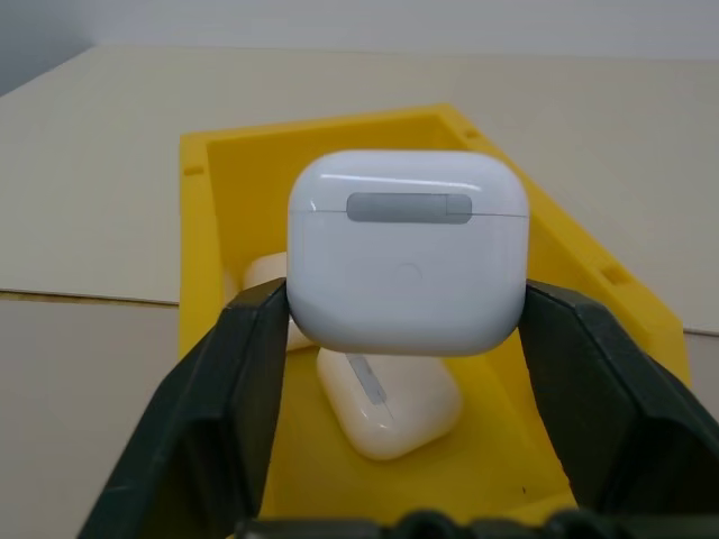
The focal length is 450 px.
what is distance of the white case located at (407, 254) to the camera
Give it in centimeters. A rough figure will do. That's 9 centimeters.
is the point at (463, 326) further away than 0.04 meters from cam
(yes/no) Yes
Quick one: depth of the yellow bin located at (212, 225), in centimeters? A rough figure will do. Maybe 14 centimeters.
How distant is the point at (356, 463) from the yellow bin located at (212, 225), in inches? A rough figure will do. That's roughly 4 inches.
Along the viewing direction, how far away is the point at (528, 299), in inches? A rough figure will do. Close to 4 inches.
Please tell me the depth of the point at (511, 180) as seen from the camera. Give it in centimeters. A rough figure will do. 9 centimeters from the camera.
